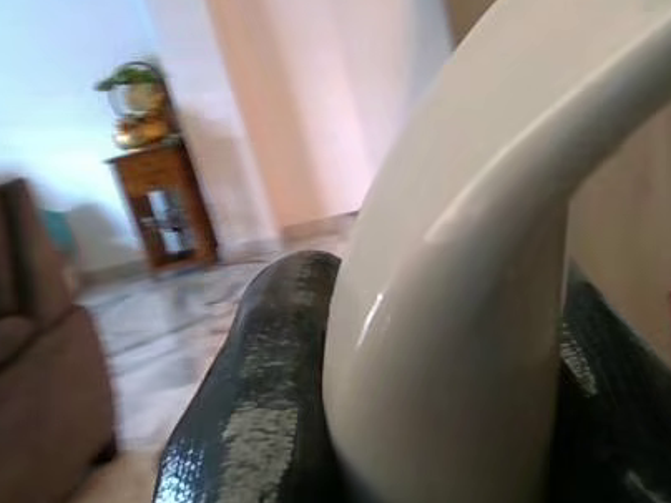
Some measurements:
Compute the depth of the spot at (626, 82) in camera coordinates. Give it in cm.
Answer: Approximately 6.9 cm
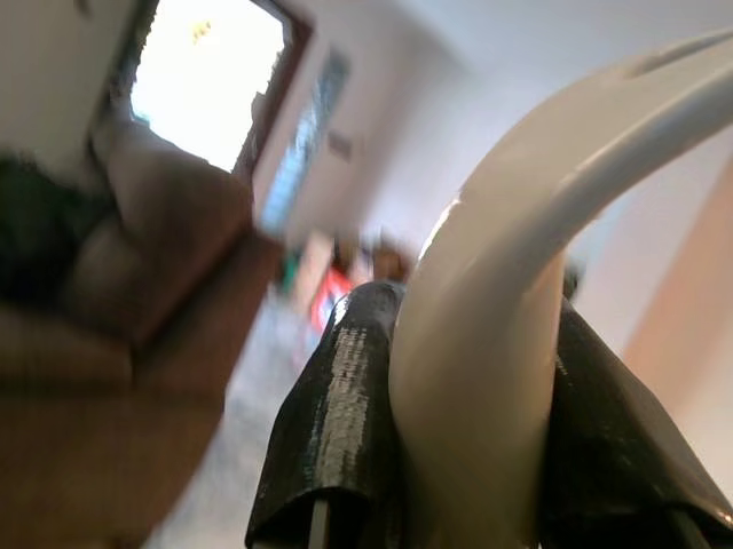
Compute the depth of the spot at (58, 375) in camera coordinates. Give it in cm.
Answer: Approximately 77.3 cm
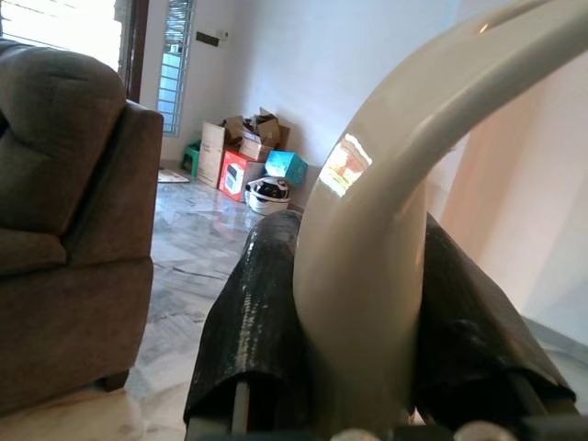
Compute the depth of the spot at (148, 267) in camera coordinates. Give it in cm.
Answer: Approximately 94.7 cm
